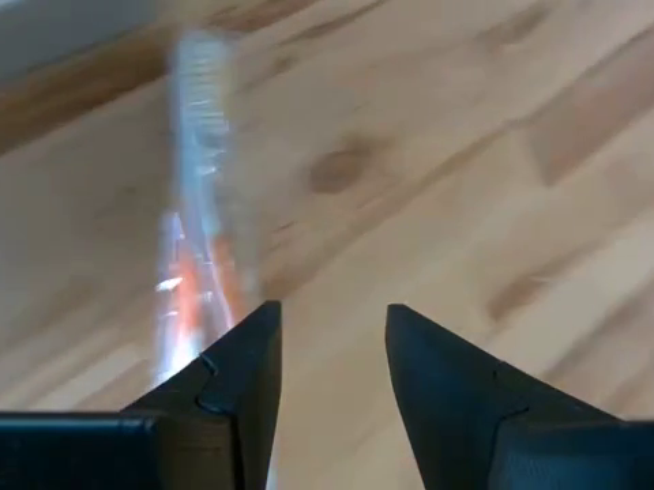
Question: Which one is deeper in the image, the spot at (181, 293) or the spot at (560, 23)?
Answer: the spot at (560, 23)

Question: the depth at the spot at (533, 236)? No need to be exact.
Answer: around 9 in

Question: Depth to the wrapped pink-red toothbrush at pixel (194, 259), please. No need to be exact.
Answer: around 7 in

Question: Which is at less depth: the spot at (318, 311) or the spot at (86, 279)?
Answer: the spot at (86, 279)

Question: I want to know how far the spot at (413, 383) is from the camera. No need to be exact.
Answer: around 3 in

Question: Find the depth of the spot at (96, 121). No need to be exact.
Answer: around 6 in

